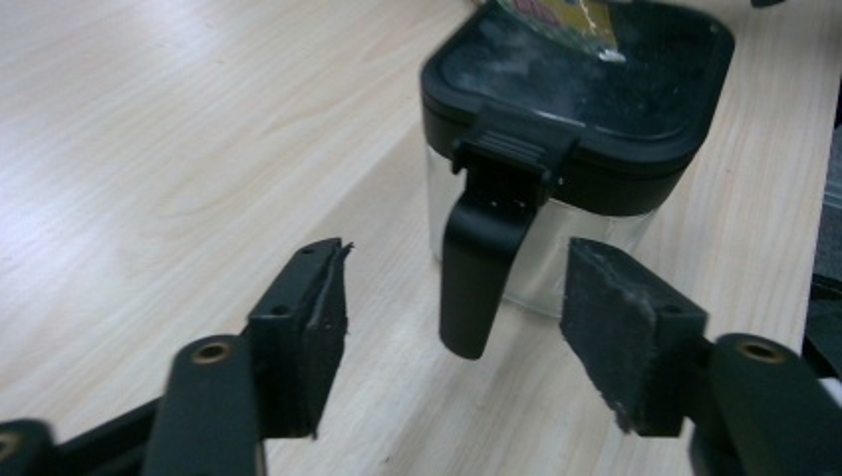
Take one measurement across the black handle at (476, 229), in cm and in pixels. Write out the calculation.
Actual size ≈ 5.9 cm
Opposite edges: (441, 310), (527, 116)
Apparent size = √((527 − 441)² + (310 − 116)²) = 212 px
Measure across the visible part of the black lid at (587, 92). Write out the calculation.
Actual size ≈ 7.1 cm
Opposite edges: (446, 45), (706, 132)
Apparent size = √((706 − 446)² + (132 − 45)²) = 274 px
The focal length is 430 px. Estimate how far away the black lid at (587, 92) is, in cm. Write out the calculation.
Depth = focal length × actual size ÷ apparent size = 430 × 7.1 ÷ 274 = 11.1 cm
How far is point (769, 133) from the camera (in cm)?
22.4
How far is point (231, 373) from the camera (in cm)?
6.3
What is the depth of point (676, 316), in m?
0.068
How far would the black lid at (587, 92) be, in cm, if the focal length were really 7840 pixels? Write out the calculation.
Depth = focal length × actual size ÷ apparent size = 7840 × 7.1 ÷ 274 = 203.2 cm
